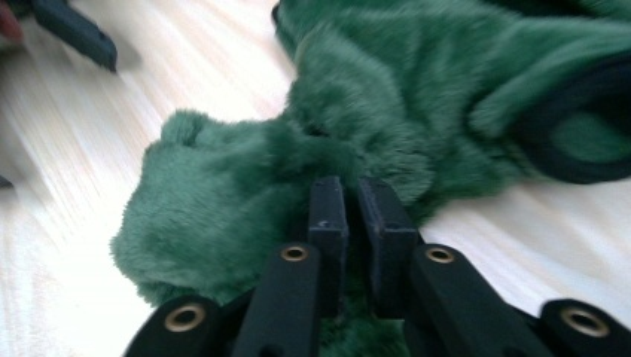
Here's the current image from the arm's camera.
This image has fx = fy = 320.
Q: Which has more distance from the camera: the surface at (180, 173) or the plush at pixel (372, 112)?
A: The plush at pixel (372, 112)
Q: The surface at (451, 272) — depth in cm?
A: ~6.1 centimeters
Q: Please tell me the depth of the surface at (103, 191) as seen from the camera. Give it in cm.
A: ~15.2 centimeters
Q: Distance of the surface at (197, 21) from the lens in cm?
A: ~20.7 centimeters
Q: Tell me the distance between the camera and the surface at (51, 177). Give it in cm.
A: ~15.8 centimeters
